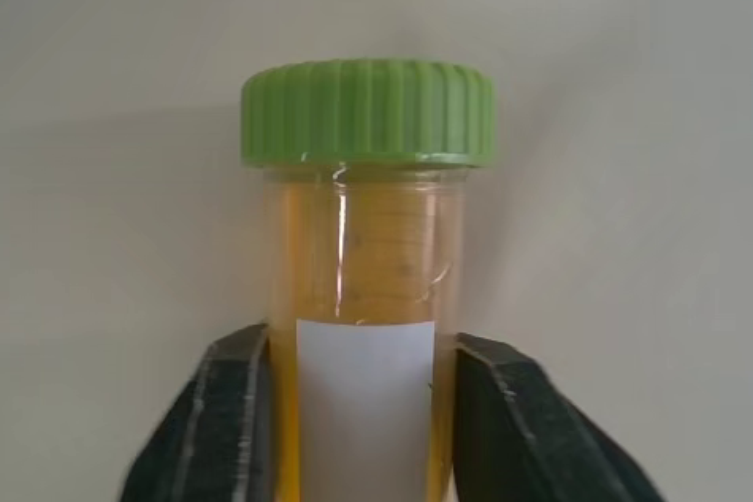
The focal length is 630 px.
Estimate the green cap's real width, not how big it looks in the image. Answer: The true width of the green cap is 0.012 m.
How long is the green cap in actual size? Answer: The real-world length of the green cap comes to approximately 0.033 m.
